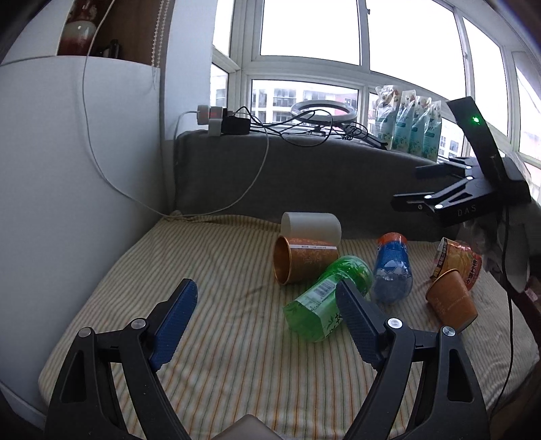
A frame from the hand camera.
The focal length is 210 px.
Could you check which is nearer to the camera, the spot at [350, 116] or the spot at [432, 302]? spot at [432, 302]
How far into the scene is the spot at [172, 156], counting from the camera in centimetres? 46.7
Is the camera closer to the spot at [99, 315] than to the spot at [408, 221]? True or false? True.
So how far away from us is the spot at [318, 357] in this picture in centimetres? 19.4
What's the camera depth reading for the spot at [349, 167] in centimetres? 41.3
